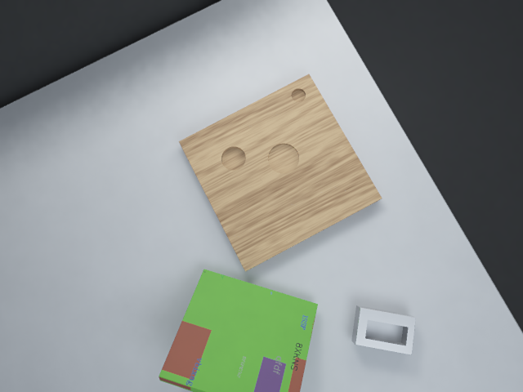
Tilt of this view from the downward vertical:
9°
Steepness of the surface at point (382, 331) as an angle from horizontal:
0°
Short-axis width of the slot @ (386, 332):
2 cm
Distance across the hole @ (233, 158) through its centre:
3 cm
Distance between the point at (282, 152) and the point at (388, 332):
26 cm
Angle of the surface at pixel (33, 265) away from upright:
90°
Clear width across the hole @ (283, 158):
4 cm
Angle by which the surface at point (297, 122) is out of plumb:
90°
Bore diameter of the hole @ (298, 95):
2 cm
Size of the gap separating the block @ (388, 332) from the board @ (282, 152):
10 cm
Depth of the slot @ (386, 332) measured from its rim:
2 cm
